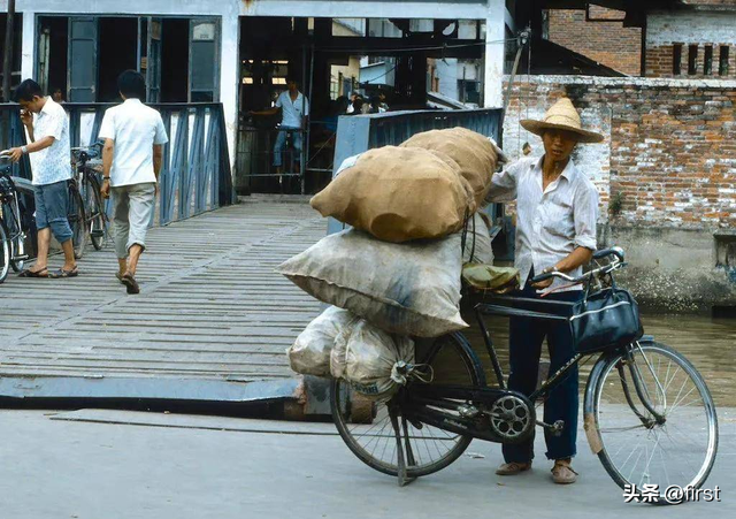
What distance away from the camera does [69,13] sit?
30.6 meters

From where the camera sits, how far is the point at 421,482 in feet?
28.6

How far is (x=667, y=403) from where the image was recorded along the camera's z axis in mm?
8350

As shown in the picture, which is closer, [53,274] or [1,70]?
[53,274]

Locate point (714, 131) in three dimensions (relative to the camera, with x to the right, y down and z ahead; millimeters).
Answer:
(5008, -1844, 29490)

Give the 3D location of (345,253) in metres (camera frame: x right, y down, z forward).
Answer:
(-0.09, -0.02, 8.54)

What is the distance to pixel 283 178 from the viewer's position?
30.7 m

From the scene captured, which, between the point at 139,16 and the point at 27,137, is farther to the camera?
the point at 139,16

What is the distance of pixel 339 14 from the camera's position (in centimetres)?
2969

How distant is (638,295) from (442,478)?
68.1 feet

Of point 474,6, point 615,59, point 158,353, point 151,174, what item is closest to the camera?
point 158,353

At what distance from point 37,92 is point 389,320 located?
342 inches

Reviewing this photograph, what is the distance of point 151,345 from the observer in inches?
484

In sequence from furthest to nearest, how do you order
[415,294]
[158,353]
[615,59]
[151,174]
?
[615,59], [151,174], [158,353], [415,294]

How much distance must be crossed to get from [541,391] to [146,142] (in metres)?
7.94

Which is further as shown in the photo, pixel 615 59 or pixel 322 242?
pixel 615 59

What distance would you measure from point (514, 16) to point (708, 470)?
26.6 meters

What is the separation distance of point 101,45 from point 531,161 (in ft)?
73.2

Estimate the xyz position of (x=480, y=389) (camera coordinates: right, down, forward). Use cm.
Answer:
(47, 54, 852)

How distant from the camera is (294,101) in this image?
30246 millimetres

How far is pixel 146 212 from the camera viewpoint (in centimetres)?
1593

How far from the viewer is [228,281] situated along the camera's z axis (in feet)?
54.8

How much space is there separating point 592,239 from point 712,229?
21015 millimetres
